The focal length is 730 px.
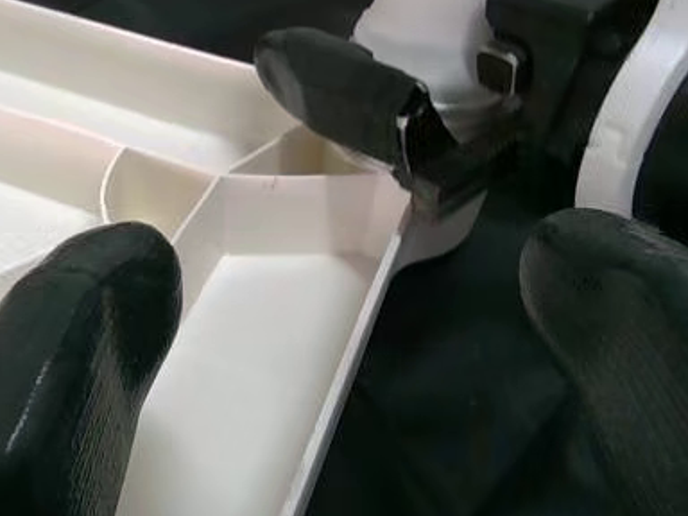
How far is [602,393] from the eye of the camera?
0.282 ft

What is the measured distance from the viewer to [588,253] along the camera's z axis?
90 millimetres

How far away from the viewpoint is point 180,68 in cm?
22.7

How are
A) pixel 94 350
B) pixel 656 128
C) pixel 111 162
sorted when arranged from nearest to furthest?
pixel 94 350 → pixel 656 128 → pixel 111 162

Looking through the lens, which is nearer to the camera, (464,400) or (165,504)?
(165,504)

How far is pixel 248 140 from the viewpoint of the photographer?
9.17 inches

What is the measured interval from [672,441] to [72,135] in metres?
0.174

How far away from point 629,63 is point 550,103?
21 millimetres

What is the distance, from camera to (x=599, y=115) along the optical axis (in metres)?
0.147

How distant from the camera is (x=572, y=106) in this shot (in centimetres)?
15.9

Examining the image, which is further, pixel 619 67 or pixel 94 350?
pixel 619 67

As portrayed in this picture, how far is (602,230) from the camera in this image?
0.091 meters

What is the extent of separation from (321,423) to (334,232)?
6.6cm

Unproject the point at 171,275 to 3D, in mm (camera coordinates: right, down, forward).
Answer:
(-24, 2, 97)

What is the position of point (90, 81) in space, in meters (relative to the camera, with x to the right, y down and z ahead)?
(-0.087, -0.060, 0.237)

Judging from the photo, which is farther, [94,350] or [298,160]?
[298,160]

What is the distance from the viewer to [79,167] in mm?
202

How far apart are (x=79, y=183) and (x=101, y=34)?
0.057 metres

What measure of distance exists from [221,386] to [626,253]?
0.377 feet

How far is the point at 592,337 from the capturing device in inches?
3.49

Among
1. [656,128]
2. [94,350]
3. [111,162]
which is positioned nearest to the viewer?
[94,350]

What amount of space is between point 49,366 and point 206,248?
0.134 m

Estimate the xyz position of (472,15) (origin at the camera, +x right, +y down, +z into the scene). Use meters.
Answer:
(0.031, -0.059, 0.174)
